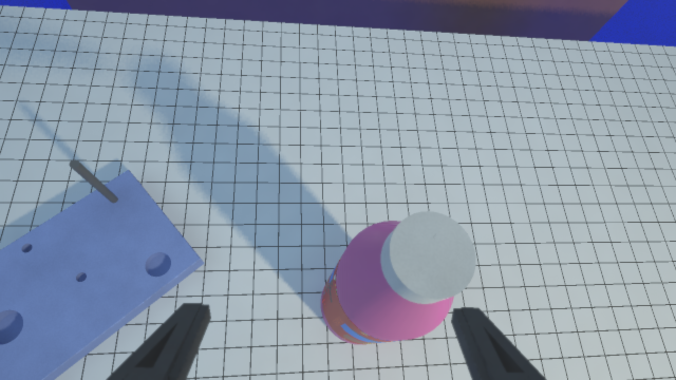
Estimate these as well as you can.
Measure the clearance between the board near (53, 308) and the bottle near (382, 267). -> About 81 millimetres.
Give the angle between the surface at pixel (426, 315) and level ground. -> About 66 degrees.
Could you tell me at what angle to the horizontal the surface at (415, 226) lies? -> About 0 degrees.
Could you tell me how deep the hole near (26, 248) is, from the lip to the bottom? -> About 5 millimetres.
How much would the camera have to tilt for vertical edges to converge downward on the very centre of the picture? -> About 24 degrees.
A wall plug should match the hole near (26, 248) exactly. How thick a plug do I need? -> About 6 millimetres.
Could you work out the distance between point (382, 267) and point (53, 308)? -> About 206 millimetres.
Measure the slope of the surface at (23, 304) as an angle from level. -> About 0 degrees.
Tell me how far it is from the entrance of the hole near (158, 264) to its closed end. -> About 6 millimetres.
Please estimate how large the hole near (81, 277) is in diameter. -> About 6 millimetres.
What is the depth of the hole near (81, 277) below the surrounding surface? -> About 4 millimetres.
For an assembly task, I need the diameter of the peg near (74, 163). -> About 5 millimetres.
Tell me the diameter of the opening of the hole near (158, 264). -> About 15 millimetres.
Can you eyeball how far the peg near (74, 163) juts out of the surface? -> About 53 millimetres.
